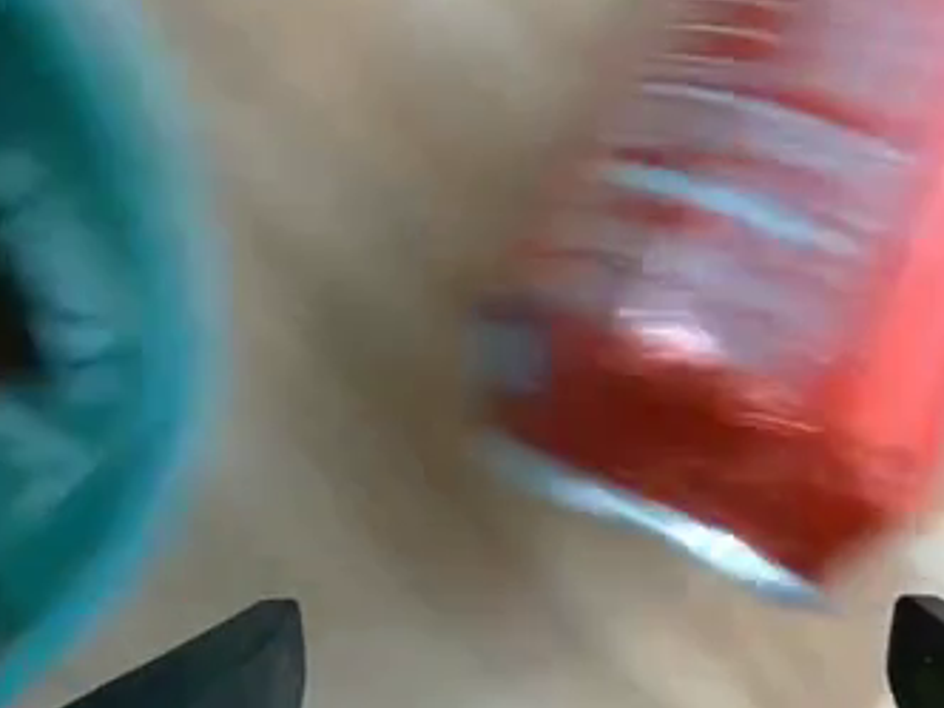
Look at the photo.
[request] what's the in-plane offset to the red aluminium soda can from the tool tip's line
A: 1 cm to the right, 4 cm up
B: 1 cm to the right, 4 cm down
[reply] A
